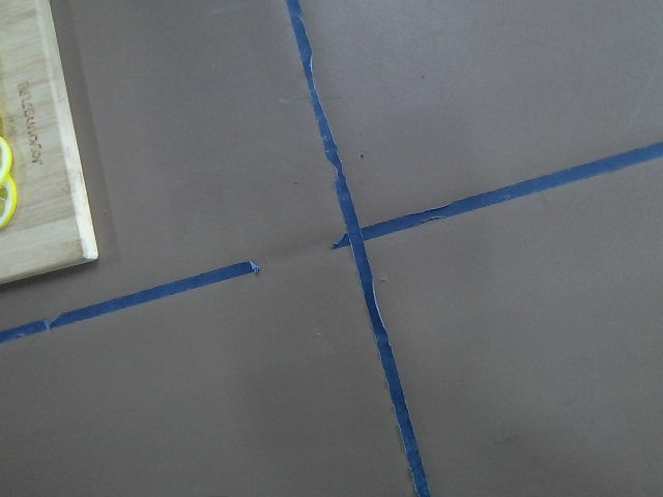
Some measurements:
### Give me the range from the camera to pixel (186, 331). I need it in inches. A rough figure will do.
That's 15 in.

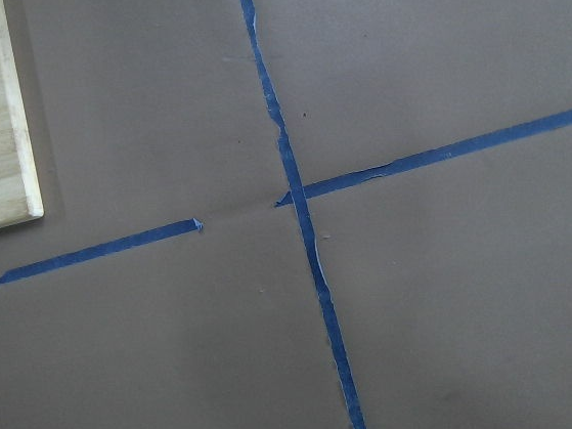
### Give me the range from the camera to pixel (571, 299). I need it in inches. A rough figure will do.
That's 13 in.

